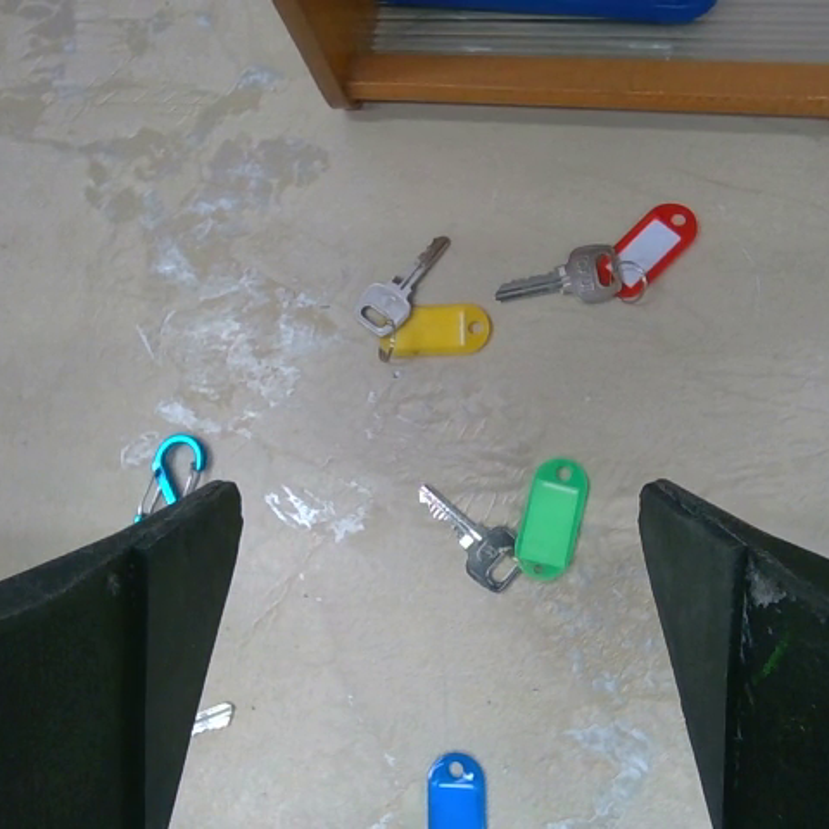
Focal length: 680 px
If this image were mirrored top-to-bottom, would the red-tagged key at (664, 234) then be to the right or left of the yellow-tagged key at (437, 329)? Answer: right
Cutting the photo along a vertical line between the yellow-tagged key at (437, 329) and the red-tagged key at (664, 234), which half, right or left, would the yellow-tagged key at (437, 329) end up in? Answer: left
